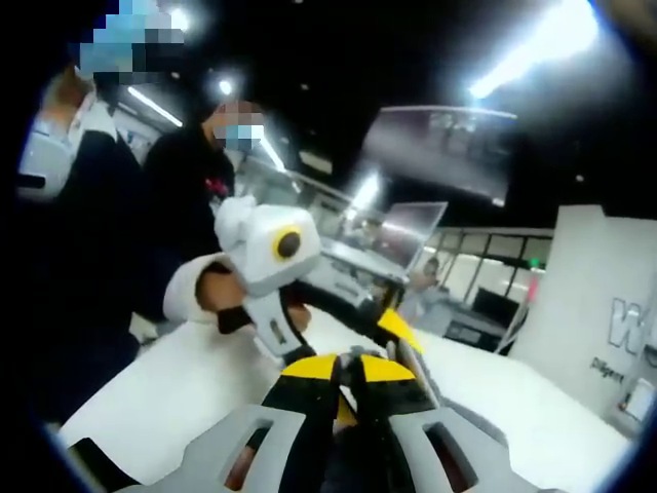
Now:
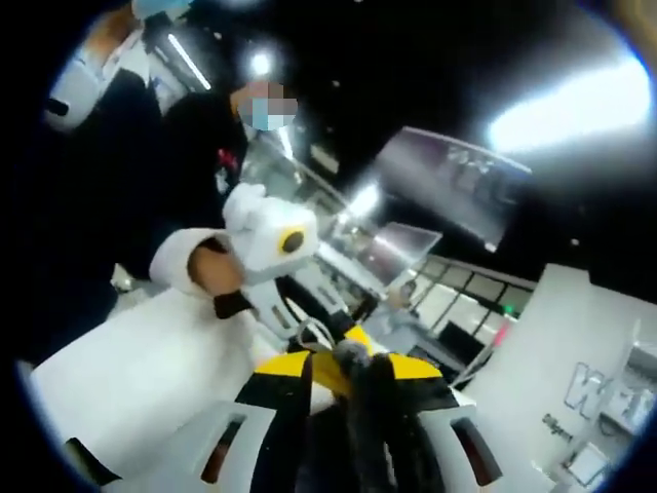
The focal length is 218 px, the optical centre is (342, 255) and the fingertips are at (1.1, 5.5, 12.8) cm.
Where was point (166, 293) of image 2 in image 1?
[182, 327]
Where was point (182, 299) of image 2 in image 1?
[198, 329]
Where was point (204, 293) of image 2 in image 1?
[215, 316]
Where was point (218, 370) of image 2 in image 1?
[244, 396]
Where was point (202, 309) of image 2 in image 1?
[217, 335]
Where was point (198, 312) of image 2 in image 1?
[215, 339]
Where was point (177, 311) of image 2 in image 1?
[196, 343]
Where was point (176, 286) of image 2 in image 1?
[190, 318]
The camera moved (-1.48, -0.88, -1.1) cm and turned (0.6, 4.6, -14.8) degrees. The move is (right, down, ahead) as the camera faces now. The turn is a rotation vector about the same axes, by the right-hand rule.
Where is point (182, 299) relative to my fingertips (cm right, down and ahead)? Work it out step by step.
Same point in image 1: (198, 329)
Lens distortion: noticeable, but triangulation still works here
Without the rotation = (198, 329) rotated by (-0.6, -4.6, 14.8) degrees = (155, 292)
Shift in x = 155 - 182 = -27 px
Pixels from centre = 155 - 342 = -187 px
Depth = (focal length * move right - pixels from centre * move ahead) / shift = (218 * (-1.48) - (-187) * (-1.1)) / (-27) = (-322.64 - 205.7) / (-27) = -528.34 / (-27) = 19.6 cm
Right of the camera ≈ -18.4 cm
Down from the camera ≈ 5.1 cm
Offset = (right, down, depth) - fingertips = (-18.4, 5.1, 19.6) - (1.1, 5.5, 12.8) = (-19.5, -0.4, 6.8) cm
Would closing now pinch that exact spot? no
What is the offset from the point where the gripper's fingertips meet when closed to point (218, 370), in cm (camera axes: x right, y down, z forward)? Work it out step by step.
Same point in image 1: (244, 396)
Lens distortion: noticeable, but triangulation still works here
Without the rotation = (244, 396) rotated by (-0.6, -4.6, 14.8) degrees = (186, 372)
Shift in x = 186 - 218 = -32 px
Pixels from centre = 186 - 342 = -156 px
Depth = (focal length * move right - pixels from centre * move ahead) / shift = (218 * (-1.48) - (-156) * (-1.1)) / (-32) = (-322.64 - 171.6) / (-32) = -494.24 / (-32) = 15.4 cm
Right of the camera ≈ -11.3 cm
Down from the camera ≈ 10.4 cm
Offset = (right, down, depth) - fingertips = (-11.3, 10.4, 15.4) - (1.1, 5.5, 12.8) = (-12.4, 4.9, 2.6) cm
Would closing now pinch that exact spot? no
